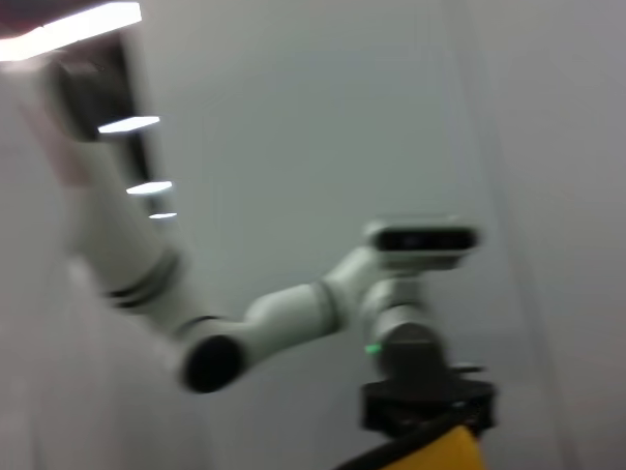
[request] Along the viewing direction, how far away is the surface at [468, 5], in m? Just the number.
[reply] 0.759
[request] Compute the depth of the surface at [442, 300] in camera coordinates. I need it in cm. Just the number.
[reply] 74.4
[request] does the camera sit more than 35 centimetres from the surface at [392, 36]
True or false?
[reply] True.
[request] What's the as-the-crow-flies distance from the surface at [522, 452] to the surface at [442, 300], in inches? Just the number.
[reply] 7.4
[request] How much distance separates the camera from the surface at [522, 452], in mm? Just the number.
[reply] 709
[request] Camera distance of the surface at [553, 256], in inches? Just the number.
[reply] 27.9
